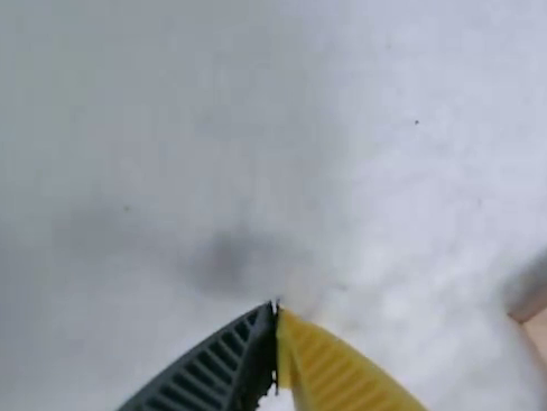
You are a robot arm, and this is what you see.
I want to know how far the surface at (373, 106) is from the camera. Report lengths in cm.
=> 12.5
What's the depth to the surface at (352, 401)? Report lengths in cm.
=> 9.4
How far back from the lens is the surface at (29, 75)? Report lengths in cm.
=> 12.4
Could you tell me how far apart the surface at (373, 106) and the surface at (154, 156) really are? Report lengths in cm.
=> 5.5
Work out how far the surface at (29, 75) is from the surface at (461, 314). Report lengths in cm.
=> 12.2
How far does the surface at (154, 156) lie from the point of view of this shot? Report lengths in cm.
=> 12.6
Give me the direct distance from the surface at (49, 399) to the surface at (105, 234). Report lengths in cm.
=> 4.6
